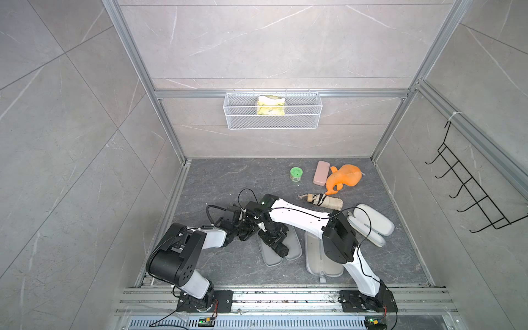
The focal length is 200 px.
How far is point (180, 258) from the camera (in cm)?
46.9
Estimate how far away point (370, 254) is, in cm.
87.0
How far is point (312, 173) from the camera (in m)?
1.159
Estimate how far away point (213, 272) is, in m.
0.826
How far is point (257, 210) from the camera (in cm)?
64.1
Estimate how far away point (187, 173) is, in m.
1.166
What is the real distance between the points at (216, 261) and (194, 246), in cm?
42.2
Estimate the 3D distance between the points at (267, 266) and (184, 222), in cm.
45.2
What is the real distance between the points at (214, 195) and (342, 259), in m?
0.731
